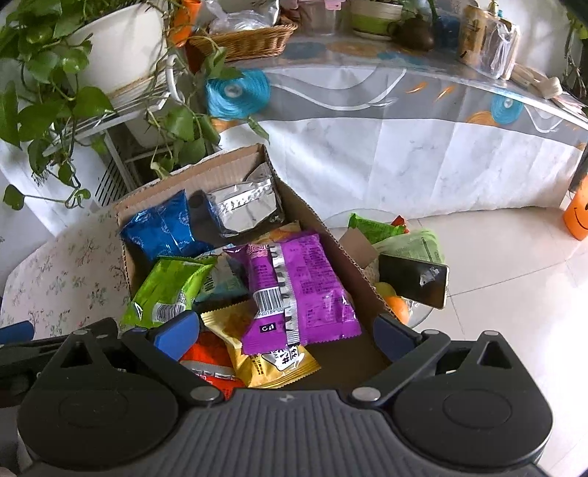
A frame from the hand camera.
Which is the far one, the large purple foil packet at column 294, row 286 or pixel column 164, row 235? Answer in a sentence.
Pixel column 164, row 235 is more distant.

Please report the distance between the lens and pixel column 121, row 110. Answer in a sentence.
It's about 0.301 meters away.

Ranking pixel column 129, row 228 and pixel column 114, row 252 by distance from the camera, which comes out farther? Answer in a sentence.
Pixel column 114, row 252 is deeper.

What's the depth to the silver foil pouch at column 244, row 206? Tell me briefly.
Close to 0.306 meters.

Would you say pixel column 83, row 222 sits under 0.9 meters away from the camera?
Yep.

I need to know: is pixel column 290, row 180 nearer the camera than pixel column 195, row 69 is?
Nope.

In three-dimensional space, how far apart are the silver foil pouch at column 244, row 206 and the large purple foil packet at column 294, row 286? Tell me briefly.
roughly 0.141 meters

